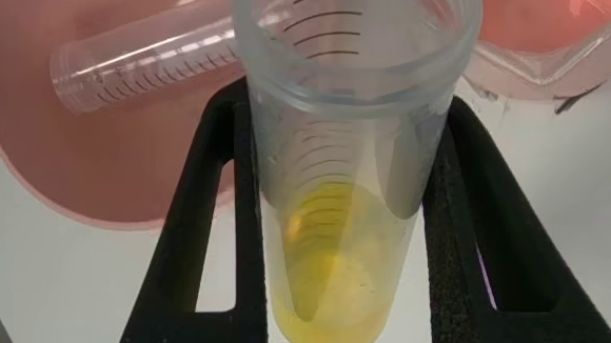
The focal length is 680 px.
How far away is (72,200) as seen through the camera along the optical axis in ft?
0.82

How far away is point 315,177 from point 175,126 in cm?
20.9

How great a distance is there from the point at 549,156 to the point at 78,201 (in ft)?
0.59

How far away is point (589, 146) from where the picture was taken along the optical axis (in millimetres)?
260

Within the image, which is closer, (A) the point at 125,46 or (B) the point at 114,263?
(A) the point at 125,46

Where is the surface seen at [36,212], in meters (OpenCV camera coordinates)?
(-0.137, 0.020, 0.342)

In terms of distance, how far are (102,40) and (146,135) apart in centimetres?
4.8

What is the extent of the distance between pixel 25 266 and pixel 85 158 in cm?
9.8

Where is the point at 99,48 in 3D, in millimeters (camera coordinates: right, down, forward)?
(-84, -50, 272)

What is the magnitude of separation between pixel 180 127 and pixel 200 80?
23 millimetres

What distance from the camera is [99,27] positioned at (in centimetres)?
30.3

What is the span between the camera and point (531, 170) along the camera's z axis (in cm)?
26.7

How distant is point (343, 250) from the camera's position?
122 mm

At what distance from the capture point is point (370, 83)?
0.09 meters

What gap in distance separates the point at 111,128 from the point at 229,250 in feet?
0.25

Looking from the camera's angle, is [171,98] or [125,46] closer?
[125,46]

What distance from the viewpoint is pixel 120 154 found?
291 millimetres

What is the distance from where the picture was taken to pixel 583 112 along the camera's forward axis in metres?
0.26

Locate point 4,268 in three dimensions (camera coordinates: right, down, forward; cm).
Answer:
(-15.5, 5.0, 34.7)

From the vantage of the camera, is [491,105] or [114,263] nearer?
[491,105]

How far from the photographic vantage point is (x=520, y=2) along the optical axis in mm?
267
